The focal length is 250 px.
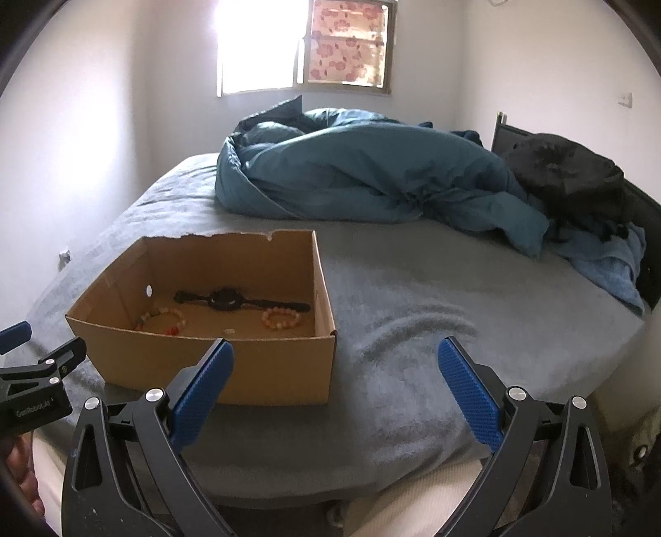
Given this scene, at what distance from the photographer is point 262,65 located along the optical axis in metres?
1.458

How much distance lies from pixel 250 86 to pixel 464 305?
2138mm

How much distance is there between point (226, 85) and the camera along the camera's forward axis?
58.98 inches

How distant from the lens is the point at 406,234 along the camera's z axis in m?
0.665

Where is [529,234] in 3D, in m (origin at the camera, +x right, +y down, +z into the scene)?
(0.599, -0.121, 0.620)

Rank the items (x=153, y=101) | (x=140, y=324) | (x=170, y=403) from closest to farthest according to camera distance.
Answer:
(x=170, y=403) < (x=140, y=324) < (x=153, y=101)

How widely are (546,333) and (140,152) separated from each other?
2.549 metres

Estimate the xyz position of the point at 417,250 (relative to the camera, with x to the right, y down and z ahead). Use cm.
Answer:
(19.3, -5.3, 59.1)

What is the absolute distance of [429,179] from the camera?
687mm

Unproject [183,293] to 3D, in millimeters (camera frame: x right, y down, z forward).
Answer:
(-266, 36, 381)

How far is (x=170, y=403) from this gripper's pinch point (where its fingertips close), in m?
0.087

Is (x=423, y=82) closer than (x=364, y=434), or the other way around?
(x=364, y=434)

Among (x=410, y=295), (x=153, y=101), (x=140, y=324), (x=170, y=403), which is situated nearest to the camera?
(x=170, y=403)

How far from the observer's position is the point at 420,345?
33.1 centimetres

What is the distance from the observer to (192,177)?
92.7cm

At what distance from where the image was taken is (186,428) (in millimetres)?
62

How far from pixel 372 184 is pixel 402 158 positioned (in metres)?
0.111

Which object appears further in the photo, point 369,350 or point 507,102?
point 507,102

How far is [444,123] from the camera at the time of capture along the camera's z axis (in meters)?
1.851

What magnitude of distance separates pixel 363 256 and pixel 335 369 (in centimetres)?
30.0

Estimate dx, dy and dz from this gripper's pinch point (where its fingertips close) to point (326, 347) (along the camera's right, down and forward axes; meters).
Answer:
(-0.010, 0.023, 0.067)

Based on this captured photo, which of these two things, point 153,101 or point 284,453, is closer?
point 284,453

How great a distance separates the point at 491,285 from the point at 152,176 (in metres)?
2.470

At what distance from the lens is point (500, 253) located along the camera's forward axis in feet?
2.021

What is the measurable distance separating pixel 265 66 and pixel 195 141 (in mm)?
846

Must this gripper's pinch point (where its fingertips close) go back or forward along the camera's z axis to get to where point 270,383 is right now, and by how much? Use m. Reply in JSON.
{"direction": "forward", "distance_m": 0.082}

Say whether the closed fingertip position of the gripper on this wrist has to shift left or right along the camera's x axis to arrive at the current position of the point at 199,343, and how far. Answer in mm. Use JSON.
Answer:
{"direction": "left", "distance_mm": 110}
